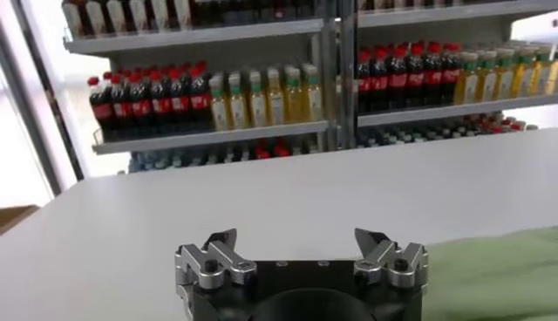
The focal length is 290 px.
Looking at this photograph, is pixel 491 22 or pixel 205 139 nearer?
pixel 205 139

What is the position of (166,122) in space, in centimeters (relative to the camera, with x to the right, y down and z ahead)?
(-42.6, -16.0, 108.3)

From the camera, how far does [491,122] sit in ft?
4.171

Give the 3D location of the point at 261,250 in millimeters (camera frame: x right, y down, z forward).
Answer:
(-21, 99, 333)

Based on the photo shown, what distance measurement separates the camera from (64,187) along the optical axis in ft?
5.903

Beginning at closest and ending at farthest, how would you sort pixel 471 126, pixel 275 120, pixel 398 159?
pixel 398 159 < pixel 275 120 < pixel 471 126

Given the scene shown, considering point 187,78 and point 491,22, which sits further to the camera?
point 491,22

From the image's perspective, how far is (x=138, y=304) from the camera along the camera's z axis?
27.5 cm

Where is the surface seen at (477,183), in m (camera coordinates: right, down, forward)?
(0.299, 0.028, 0.430)

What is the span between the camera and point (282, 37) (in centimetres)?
129.3

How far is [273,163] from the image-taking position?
56.2 cm

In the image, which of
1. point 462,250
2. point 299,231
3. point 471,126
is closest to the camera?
point 462,250

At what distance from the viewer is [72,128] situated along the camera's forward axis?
1643 mm

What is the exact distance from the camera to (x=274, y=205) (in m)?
0.423

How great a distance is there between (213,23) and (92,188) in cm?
73.3

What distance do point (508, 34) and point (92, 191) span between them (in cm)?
183.6

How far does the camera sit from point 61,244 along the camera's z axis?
0.377 metres

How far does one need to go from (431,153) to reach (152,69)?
112.2cm

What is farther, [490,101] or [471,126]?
[471,126]

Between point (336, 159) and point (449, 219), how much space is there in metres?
0.237

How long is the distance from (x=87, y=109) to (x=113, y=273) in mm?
1593

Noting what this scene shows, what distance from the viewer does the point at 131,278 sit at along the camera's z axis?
30.9cm

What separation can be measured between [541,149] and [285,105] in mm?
771
